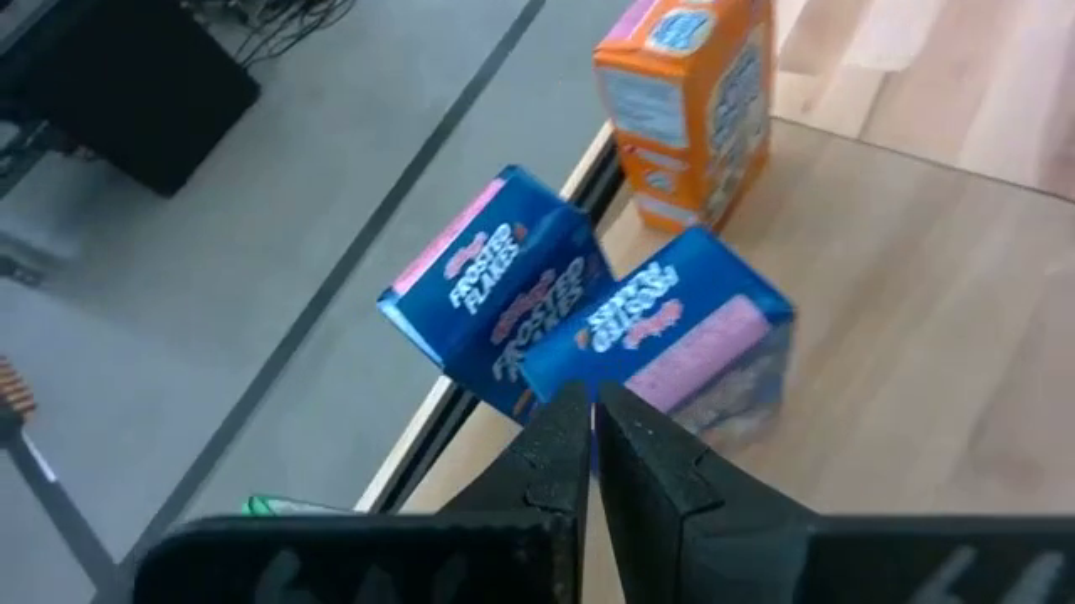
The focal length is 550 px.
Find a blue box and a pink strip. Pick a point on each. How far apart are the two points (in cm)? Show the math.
Blue box: at (513, 267), depth ~ 17.9 cm
Pink strip: at (420, 265), depth ~ 19.0 cm
Difference across the image ~ 3.3 cm
Depth difference = 19.0 - 17.9 = 1.1 cm
Distance = sqrt(difference across the image**2 + depth difference**2) = sqrt(3.3**2 + 1.1**2) = 3.5 cm
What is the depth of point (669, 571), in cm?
6.2
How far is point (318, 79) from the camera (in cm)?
215.3
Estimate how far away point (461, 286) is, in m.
0.18
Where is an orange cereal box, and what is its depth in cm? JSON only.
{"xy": [684, 51], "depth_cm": 19.7}
